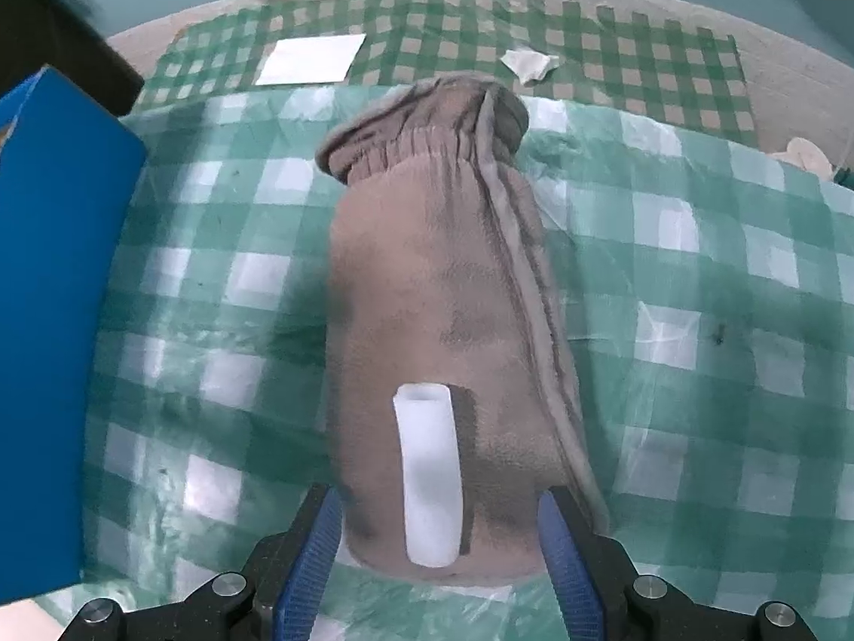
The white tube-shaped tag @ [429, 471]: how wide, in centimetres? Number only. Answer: 2.1
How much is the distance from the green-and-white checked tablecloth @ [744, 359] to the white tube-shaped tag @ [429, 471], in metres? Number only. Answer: 0.159
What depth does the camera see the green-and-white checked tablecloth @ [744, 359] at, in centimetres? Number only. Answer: 18.8
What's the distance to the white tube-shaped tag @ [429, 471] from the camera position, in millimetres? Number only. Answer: 155
